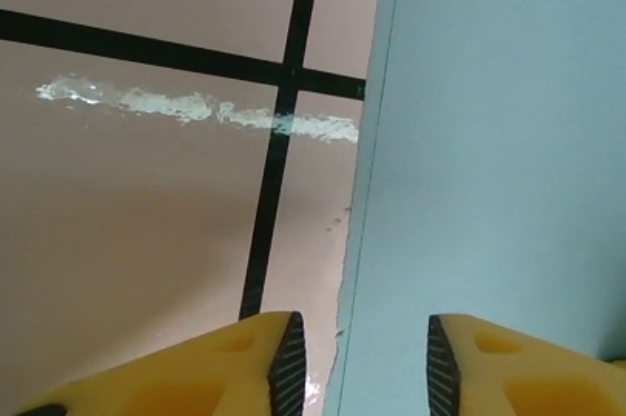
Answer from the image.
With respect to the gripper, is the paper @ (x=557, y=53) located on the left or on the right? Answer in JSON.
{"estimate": "right"}

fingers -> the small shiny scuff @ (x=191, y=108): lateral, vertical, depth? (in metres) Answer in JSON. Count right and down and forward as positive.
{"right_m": -0.028, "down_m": -0.030, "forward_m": 0.019}

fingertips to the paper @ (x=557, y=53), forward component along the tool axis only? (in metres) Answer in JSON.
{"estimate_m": 0.066}

